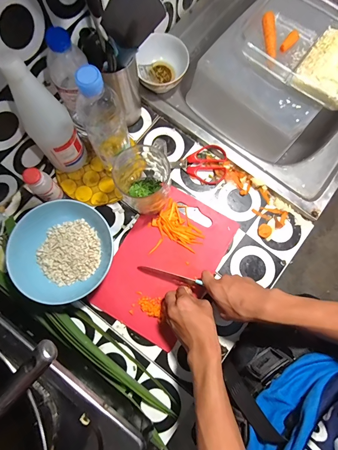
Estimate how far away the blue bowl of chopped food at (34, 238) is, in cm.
49.2
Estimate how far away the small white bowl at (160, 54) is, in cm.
57.4
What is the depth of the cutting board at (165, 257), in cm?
52.6
